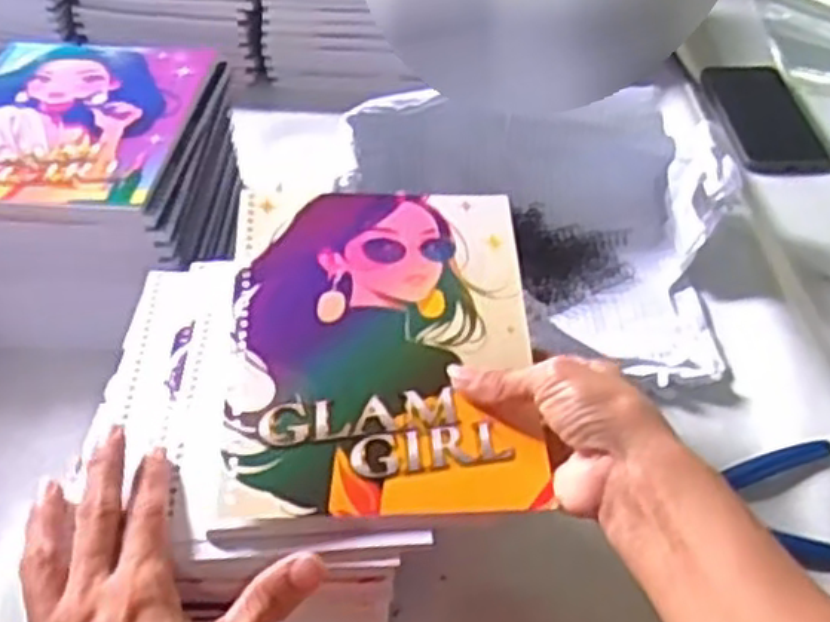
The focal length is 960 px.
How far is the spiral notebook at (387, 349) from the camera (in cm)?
46.8
